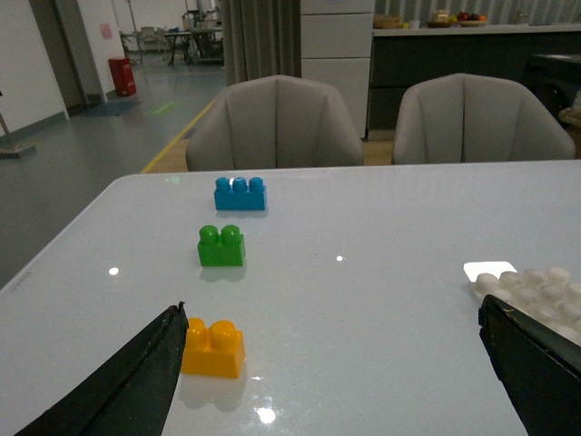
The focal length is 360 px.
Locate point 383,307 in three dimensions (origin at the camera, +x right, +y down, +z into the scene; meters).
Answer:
(0.120, 0.109, 0.469)

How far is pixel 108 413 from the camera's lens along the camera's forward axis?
0.065 m

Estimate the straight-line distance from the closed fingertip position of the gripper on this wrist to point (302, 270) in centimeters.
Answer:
44.2

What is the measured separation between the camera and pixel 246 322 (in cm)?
45.2

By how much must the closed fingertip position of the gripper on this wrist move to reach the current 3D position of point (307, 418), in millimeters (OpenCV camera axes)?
(7, 164, 242)

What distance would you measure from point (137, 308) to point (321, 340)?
0.816 feet

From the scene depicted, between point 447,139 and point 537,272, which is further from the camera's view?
point 447,139

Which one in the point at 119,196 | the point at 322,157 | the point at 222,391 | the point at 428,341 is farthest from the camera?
the point at 322,157

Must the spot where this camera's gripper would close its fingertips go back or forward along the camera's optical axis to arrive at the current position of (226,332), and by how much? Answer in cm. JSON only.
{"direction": "forward", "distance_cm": 26.2}

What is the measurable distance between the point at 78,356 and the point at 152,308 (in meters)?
0.099

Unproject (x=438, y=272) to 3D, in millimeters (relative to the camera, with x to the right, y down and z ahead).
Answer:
(215, 71, 527)

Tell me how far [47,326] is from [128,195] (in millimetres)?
381

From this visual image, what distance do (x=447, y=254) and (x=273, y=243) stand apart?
0.275m

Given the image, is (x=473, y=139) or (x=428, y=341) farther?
(x=473, y=139)

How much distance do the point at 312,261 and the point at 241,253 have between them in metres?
0.109

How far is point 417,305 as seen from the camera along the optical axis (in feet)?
1.542

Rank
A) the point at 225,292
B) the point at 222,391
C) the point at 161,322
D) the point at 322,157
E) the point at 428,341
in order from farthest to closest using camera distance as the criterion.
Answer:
the point at 322,157 > the point at 225,292 > the point at 428,341 > the point at 222,391 > the point at 161,322

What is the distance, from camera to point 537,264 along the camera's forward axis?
0.532m

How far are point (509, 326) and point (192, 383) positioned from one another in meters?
0.358

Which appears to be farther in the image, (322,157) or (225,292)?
(322,157)

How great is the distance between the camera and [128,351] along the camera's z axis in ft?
0.261

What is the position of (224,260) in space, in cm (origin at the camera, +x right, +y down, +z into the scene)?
(-9.8, 5.5, 54.0)

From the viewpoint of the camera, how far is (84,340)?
438mm

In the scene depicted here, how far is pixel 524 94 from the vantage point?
3.221 feet

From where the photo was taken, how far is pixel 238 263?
0.543 meters

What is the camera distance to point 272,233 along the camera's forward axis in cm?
63.2

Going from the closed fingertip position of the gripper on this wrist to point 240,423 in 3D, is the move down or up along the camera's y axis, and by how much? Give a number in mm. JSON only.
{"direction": "down", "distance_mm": 167}
